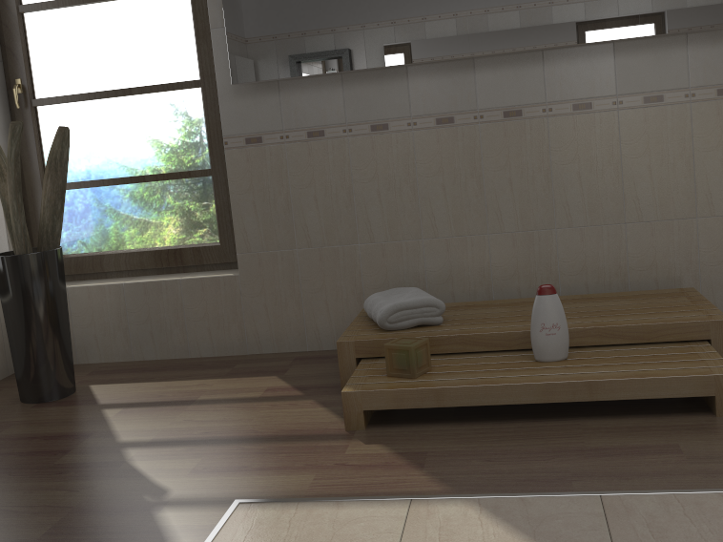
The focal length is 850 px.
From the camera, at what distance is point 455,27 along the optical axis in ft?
12.0

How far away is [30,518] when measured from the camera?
2.46 m

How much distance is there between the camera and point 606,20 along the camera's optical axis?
3559mm

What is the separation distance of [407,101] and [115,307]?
5.85 ft

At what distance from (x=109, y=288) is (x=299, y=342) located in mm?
1006

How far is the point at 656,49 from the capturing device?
3.62m

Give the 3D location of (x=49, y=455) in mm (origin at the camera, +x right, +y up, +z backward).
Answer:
(-1094, -646, -2987)

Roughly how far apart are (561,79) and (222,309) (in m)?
1.93

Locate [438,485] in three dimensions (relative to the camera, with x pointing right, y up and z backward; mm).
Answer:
(216, -603, -2408)

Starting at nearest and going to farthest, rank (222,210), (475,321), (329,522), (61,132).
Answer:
(329,522) < (475,321) < (61,132) < (222,210)

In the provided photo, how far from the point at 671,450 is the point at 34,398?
2.60 m

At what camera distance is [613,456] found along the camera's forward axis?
248 centimetres

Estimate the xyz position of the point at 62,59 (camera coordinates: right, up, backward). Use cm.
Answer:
(-153, 108, -428)

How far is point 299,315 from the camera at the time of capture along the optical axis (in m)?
4.10

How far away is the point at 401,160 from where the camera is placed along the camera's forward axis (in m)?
3.89

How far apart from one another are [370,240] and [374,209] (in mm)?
150

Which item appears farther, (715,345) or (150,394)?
(150,394)

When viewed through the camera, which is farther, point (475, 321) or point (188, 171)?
point (188, 171)

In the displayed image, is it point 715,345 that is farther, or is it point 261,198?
point 261,198

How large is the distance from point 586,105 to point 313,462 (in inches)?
80.1

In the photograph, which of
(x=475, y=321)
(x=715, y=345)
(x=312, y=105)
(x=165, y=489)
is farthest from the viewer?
(x=312, y=105)

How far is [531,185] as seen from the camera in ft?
12.5

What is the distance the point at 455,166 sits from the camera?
3.85 meters
